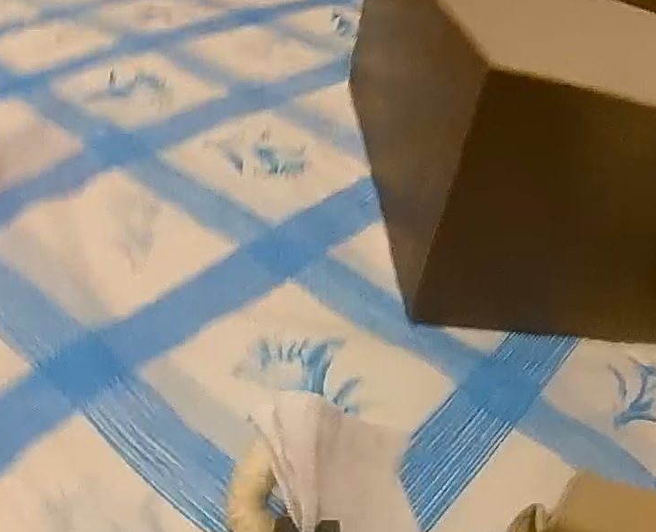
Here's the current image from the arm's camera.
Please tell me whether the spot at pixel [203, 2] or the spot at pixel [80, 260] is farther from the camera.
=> the spot at pixel [203, 2]
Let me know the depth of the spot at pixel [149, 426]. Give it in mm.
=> 224 millimetres
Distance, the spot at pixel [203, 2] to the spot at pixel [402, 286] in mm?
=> 404 millimetres
